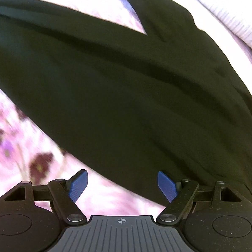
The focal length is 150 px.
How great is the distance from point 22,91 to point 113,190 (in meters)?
0.208

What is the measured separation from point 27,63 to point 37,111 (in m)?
0.093

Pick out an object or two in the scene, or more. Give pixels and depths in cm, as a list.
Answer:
- black long-sleeved cloth garment (122, 83): 25.5 cm

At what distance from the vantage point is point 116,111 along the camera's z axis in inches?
9.68

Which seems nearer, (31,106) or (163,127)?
(31,106)

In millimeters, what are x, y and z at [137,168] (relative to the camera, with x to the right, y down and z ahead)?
(18, 66, 237)

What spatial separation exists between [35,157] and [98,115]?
0.115m

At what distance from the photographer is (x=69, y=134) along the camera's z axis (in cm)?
21.8

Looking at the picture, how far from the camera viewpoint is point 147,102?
0.257 meters

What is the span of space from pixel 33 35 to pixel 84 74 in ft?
0.456

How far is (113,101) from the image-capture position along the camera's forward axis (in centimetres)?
24.7

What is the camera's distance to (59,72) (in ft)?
0.757

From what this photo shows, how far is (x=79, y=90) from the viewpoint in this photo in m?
0.235

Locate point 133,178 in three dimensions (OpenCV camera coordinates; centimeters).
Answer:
(1.3, 8.0, 23.3)

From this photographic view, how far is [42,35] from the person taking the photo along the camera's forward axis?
231mm

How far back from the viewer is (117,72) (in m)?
0.257
